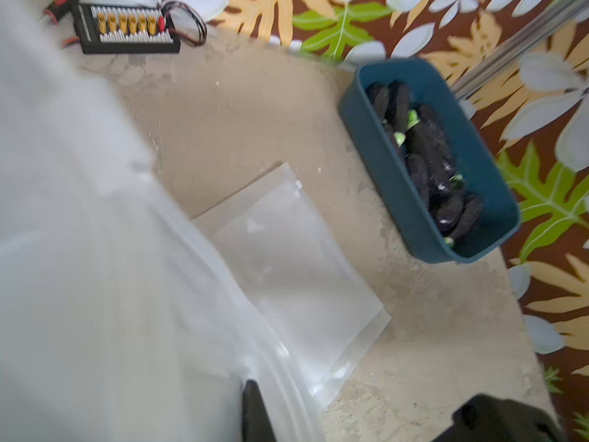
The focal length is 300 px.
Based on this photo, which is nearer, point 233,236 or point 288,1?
point 233,236

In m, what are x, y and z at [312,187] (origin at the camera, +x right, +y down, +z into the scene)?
(0.024, -0.049, 0.495)

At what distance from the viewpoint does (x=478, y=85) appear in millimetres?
812

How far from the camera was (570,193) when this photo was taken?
0.667 m

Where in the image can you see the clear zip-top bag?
(5, 244)

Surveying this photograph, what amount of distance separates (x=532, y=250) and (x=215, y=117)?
0.692 metres

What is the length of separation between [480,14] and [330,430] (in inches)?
29.37

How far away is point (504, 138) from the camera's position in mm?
769

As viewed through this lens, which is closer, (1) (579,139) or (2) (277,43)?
(2) (277,43)

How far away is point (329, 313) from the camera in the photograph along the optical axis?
1.422 ft

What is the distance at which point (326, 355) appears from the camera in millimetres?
410

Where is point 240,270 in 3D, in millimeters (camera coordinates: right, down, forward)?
(-73, 61, 385)

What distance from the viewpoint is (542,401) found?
0.597 metres

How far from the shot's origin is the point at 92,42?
368mm

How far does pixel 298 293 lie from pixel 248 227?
0.109 meters

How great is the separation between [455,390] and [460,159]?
0.392 m

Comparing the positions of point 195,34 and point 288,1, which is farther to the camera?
point 288,1

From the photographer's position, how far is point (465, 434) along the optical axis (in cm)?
12.3
